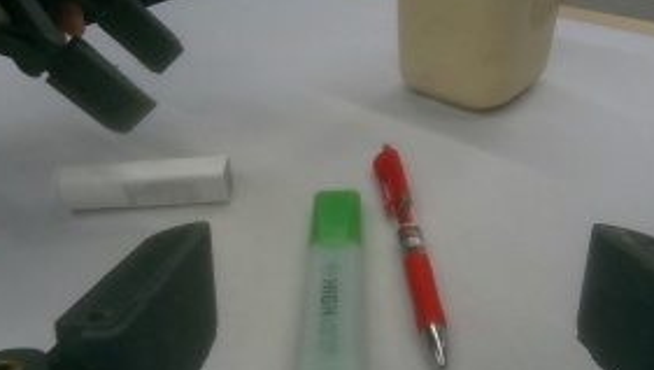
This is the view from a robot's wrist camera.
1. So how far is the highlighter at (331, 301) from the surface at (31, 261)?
~15.7 cm.
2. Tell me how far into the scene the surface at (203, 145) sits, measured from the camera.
~32.8 cm.
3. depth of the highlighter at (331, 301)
~19.5 cm.
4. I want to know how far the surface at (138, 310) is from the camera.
~6.8 cm.
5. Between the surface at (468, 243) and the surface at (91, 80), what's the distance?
~18.2 cm.
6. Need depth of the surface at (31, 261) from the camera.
~25.1 cm.
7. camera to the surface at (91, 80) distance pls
~22.2 cm.
